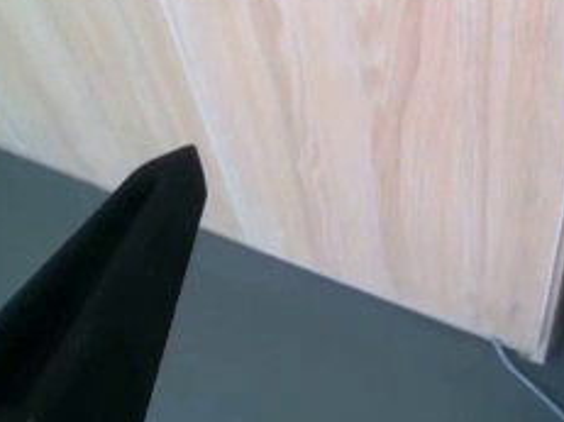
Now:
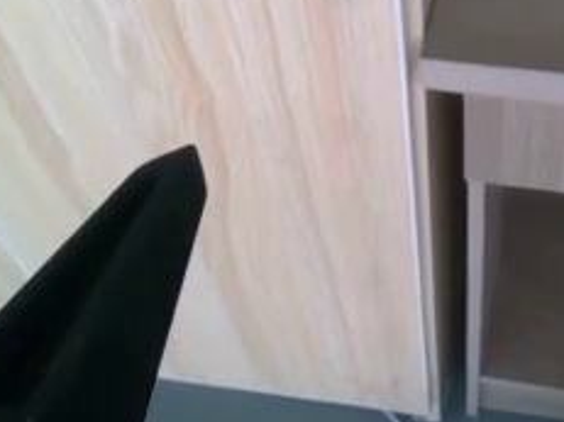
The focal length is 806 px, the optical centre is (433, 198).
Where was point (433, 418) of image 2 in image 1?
[538, 358]
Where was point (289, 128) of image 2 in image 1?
[486, 26]
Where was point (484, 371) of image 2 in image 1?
out of view
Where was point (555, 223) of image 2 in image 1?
out of view
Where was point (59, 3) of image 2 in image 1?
out of view
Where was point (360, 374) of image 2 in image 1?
[483, 293]
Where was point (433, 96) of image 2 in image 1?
out of view
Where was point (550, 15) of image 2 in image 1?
out of view
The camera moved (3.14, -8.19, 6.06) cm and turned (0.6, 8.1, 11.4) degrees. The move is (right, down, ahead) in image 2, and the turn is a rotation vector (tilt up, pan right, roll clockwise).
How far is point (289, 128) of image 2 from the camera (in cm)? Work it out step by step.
In image 1: (486, 26)
Lens distortion: small
Corrected for the turn = (486, 26) rotated by (-0.6, -8.1, -11.4) degrees = (338, 38)
Disparity in y = 38 - 128 = -90 px
Pixels from centre = 38 - 198 = -160 px
Depth = (focal length * move down - pixels from centre * move ahead) / disparity = (806 * (-8.19) - (-160) * 6.06) / (-90) = (-6601.14 - (-969.6)) / (-90) = -5631.54 / (-90) = 62.6 cm
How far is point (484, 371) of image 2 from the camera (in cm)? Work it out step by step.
In image 1: out of view, so can't triangulate
Depth ≈ 103.0 cm
